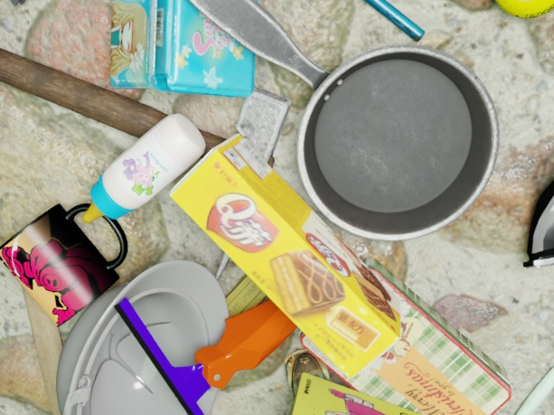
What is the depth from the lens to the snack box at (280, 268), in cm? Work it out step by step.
Edge pixels: (201, 158), (386, 350)
Actual size parallel to the image plane: about 24.3 cm
Apparent size = sqrt((386 - 201)^2 + (350 - 158)^2) = 267 px
Focal length: about 830 px
Distance from the camera = focal length * actual size / apparent size = 830 * 24.3 / 267 = 75.5 cm
